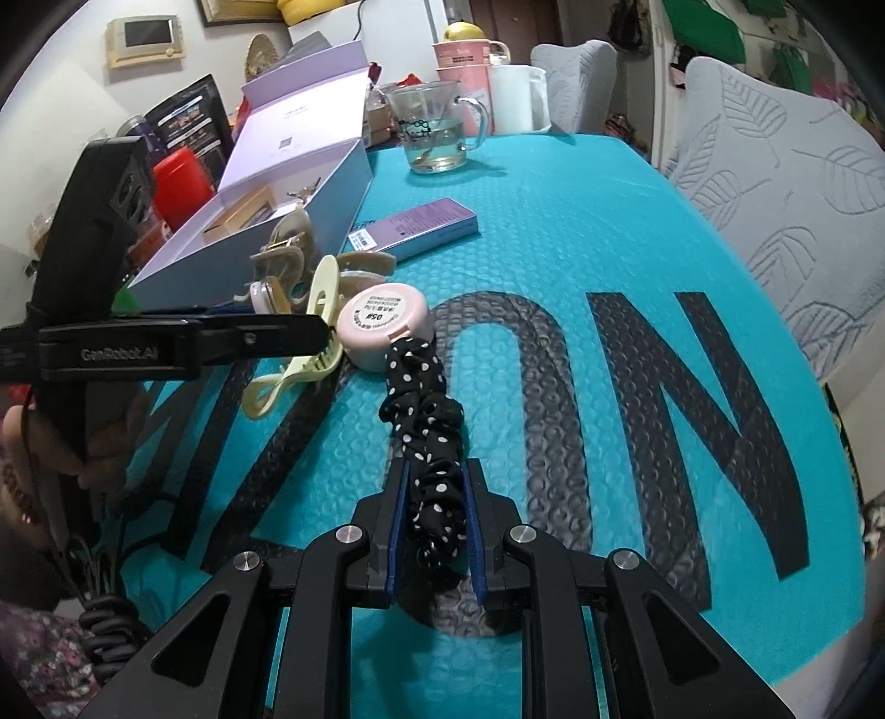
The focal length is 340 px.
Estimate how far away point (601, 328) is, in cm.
16.3
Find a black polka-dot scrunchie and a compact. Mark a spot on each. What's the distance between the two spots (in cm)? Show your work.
Black polka-dot scrunchie: pixel (426, 410), depth ≈ 12.7 cm
Compact: pixel (382, 321), depth ≈ 16.2 cm
Difference across the image ≈ 4.5 cm
Depth difference = 16.2 - 12.7 = 3.5 cm
Straight-line distance = √(difference across the image² + depth difference²) = √(4.5² + 3.5²) = 5.7 cm
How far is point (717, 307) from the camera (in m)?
0.153
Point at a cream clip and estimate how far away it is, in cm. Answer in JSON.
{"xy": [320, 366], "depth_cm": 16.3}
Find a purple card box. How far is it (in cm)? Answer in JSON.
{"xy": [415, 227], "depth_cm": 22.7}
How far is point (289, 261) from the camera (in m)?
0.175
